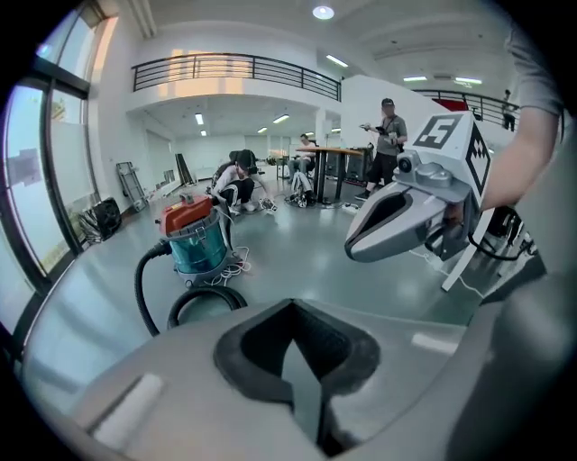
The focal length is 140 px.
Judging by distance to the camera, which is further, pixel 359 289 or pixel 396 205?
pixel 359 289

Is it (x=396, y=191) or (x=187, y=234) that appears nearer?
(x=396, y=191)

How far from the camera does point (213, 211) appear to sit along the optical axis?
25.13 inches

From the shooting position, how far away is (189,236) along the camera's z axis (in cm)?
51.7

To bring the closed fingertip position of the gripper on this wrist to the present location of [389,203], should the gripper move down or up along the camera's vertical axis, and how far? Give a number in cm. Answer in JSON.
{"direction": "up", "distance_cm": 9.0}

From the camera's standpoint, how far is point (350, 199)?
86.43 inches

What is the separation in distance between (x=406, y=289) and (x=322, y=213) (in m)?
1.156

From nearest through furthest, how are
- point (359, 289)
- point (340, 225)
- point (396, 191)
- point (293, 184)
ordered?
point (396, 191)
point (359, 289)
point (340, 225)
point (293, 184)

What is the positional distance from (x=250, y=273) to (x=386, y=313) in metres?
0.762

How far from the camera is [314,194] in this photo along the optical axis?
1908 millimetres

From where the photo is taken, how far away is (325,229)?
50.05 inches

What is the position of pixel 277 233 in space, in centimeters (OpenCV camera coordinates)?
(-12.7, 0.9, 119.2)

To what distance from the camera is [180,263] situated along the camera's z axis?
57.2 cm

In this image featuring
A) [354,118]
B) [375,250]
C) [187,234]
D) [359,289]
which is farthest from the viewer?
[354,118]

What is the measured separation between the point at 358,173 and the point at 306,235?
334.8cm

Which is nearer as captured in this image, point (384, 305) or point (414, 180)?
point (414, 180)

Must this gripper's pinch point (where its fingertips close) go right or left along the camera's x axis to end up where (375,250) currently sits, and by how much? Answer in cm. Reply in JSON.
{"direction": "right", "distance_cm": 7.0}

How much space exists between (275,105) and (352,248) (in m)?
5.345

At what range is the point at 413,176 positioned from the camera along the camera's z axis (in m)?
0.121

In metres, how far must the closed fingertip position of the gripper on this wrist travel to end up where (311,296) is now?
0.606

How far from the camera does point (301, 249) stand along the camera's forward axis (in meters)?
0.985

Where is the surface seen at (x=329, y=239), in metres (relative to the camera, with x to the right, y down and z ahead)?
(0.315, 0.054, 1.115)

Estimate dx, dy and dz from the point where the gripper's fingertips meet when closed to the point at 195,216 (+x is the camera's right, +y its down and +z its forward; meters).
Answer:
(-0.447, -0.127, 0.436)

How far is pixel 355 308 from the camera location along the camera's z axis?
575 millimetres

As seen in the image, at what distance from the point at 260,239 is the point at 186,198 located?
65.1 cm

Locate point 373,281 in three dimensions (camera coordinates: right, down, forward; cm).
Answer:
(48.2, 28.8, 71.0)

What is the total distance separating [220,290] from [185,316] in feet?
0.727
